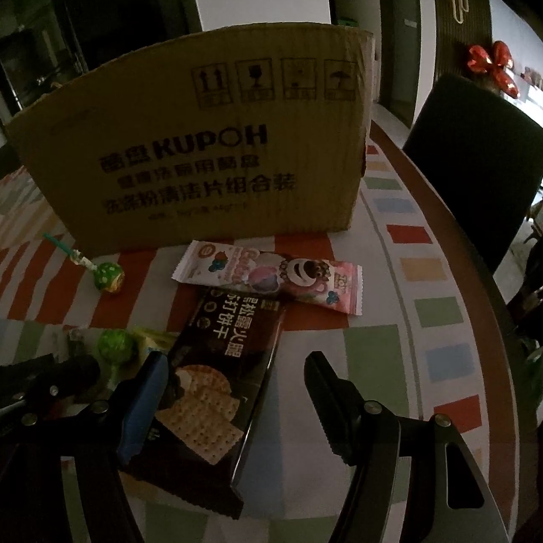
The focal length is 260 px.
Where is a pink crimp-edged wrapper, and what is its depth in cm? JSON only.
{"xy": [332, 284], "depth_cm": 15.8}
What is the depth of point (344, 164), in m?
0.136
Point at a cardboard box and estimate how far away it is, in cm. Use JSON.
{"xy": [235, 132], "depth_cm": 12.3}
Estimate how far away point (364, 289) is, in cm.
16.0
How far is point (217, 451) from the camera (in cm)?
9.3
